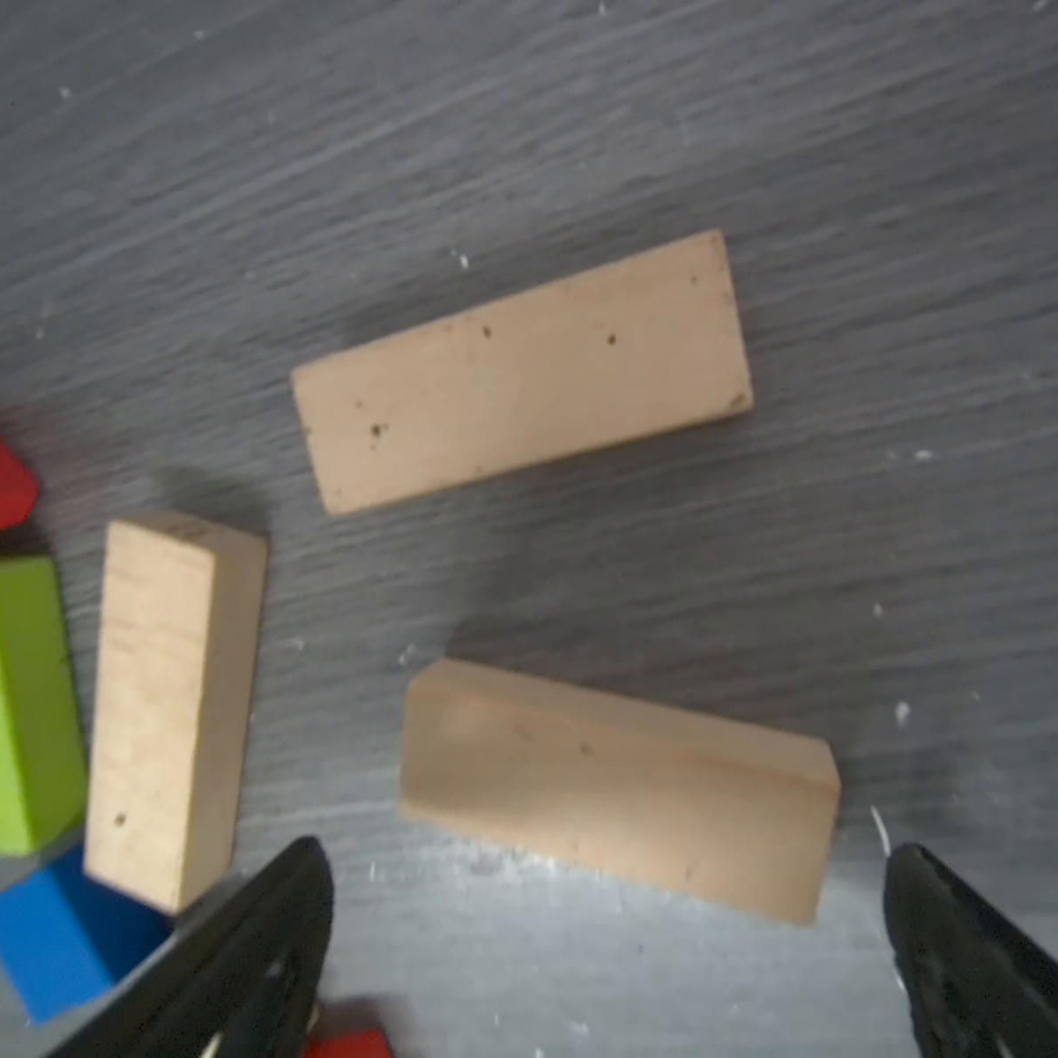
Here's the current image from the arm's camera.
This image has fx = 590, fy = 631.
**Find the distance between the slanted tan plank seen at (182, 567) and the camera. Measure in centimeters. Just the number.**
11.0

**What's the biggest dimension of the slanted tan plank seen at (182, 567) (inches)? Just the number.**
3.1

